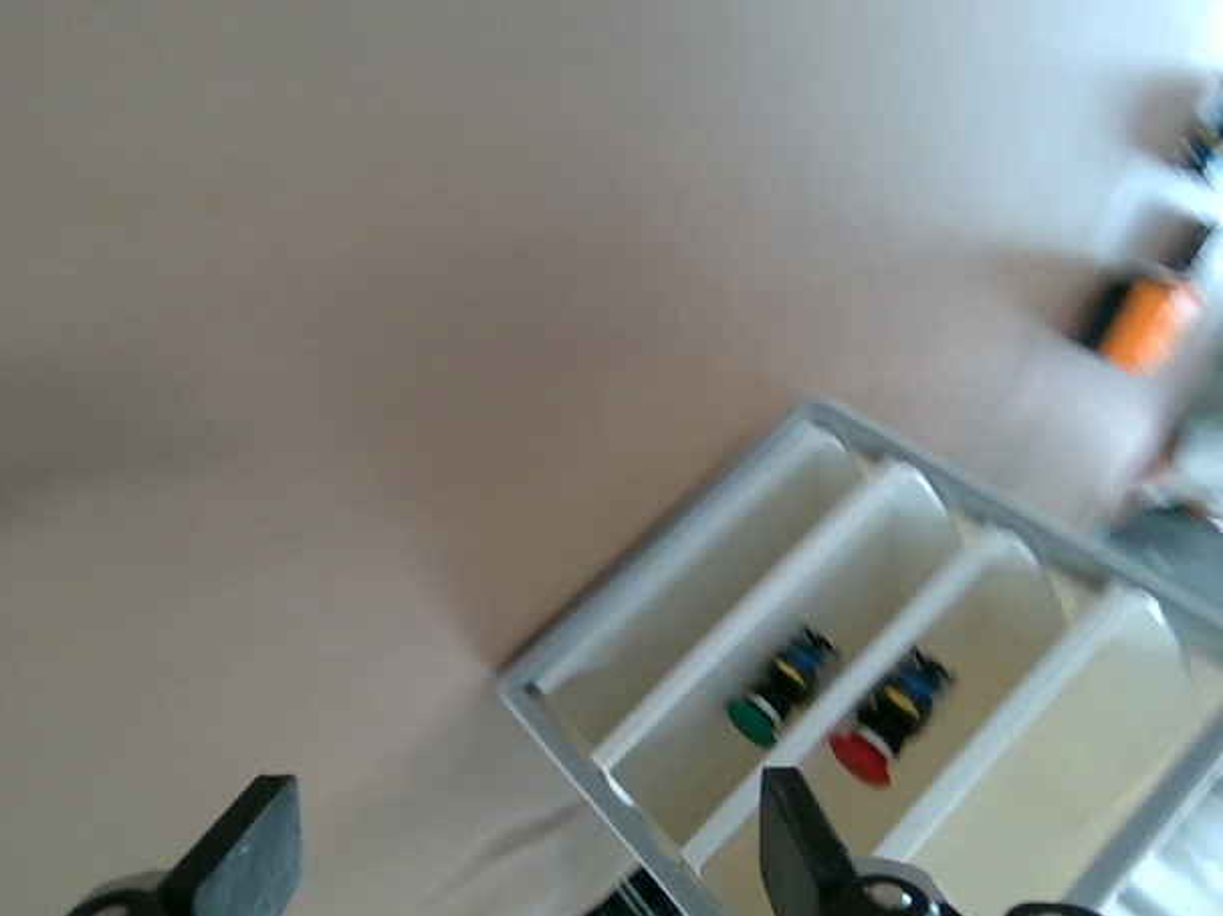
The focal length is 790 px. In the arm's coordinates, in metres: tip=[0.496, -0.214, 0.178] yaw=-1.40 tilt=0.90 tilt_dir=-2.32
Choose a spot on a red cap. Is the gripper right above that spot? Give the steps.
Red cap: pixel (856, 751)
Spot straight below the gripper: (225, 380)
Offset right in the picture ~ 0.219 m
Offset up in the picture ~ -0.260 m
Picture right, in the arm's axes = (cos(yaw), sin(yaw)) = (cos(-1.40), sin(-1.40)) = (0.170, -0.985)
Picture up, in the arm's axes = (-sin(yaw), cos(yaw)) = (0.985, 0.170)
Move = offset right * picture right + offset up * picture up = 0.219 * (0.170, -0.985) + (-0.260) * (0.985, 0.170) = (-0.219, -0.260) m
New position = tip + move = (0.496, -0.214) + (-0.219, -0.260) = (0.277, -0.474) m
Distance to move = sqrt((-0.219)**2 + (-0.260)**2) = 0.340 m
Lined up (within 0.02 m)? 0.340 >= 0.02, so no
